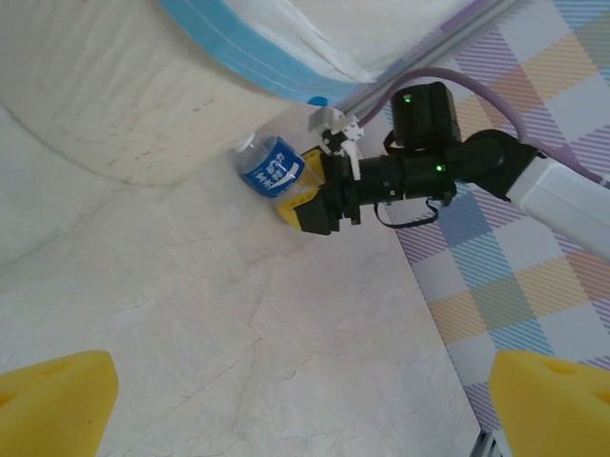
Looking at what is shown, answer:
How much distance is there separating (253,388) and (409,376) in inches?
12.45

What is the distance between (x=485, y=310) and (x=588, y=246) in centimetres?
41.3

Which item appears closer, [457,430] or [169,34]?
[169,34]

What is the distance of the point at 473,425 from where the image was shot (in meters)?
0.661

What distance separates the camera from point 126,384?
0.832ft

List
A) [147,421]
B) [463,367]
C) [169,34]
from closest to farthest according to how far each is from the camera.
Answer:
[169,34]
[147,421]
[463,367]

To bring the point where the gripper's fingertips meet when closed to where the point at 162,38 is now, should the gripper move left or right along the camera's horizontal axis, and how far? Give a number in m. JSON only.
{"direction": "left", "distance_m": 0.076}

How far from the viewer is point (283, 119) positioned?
2.013 feet

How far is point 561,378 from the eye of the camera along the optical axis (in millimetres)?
74

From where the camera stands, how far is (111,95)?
0.789 ft

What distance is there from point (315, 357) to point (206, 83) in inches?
12.02

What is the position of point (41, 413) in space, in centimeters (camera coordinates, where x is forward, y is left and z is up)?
(6.7, 4.7, -3.3)

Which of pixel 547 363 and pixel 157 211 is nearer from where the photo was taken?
pixel 547 363

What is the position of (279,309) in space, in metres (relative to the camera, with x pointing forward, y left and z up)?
(0.406, 0.021, -0.087)

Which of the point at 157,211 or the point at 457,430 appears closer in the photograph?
the point at 157,211

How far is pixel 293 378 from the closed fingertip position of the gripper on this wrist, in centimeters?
30.6

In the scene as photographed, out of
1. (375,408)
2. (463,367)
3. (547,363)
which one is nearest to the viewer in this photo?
(547,363)

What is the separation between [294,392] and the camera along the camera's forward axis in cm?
36.8

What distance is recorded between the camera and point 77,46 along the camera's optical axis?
0.217m

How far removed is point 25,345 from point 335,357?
0.313 metres

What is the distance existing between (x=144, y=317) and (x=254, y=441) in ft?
0.456

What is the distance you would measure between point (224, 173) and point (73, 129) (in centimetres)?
18.4

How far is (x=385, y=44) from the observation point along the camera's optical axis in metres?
0.230

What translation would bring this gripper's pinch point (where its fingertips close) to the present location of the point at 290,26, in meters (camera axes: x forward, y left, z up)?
(0.100, 0.006, 0.141)

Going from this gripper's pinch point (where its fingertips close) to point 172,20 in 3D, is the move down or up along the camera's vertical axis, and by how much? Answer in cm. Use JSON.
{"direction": "up", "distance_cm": 14.5}

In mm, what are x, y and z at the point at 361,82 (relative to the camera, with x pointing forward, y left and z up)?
(264, -44, 105)

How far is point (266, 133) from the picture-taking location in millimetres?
550
